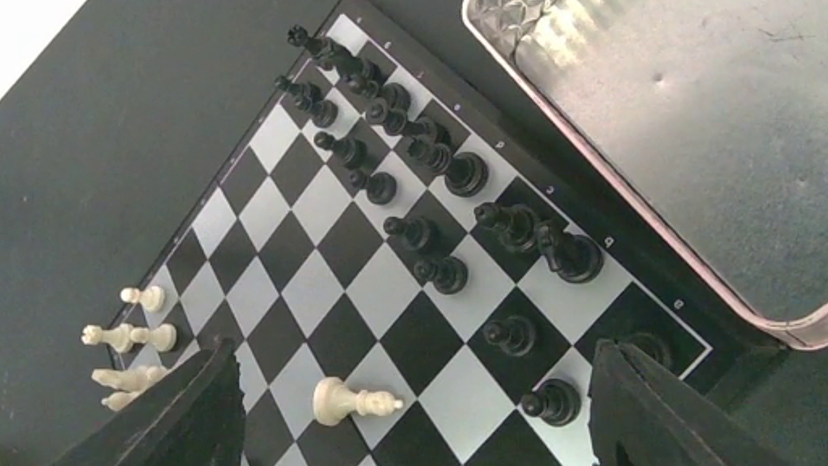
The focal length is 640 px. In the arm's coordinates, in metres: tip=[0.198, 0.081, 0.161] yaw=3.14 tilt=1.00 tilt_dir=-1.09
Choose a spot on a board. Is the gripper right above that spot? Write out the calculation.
Board: pixel (291, 314)
Where the gripper would land: (684, 404)
Error right in the picture ≈ -0.175 m
Error up in the picture ≈ 0.045 m
Picture right, in the arm's axes = (cos(yaw), sin(yaw)) = (cos(3.14), sin(3.14)) = (-1.000, 0.002)
Picture up, in the arm's axes = (-sin(yaw), cos(yaw)) = (-0.002, -1.000)
Move = error right * picture right + error up * picture up = -0.175 * (-1.000, 0.002) + 0.045 * (-0.002, -1.000) = (0.175, -0.045) m
Target = tip + move = (0.198, 0.081) + (0.175, -0.045) = (0.373, 0.036) m
Length of the move = sqrt(0.175^2 + (-0.045)^2) = 0.181 m
Lined up (within 0.02 m)? 0.181 >= 0.02, so no
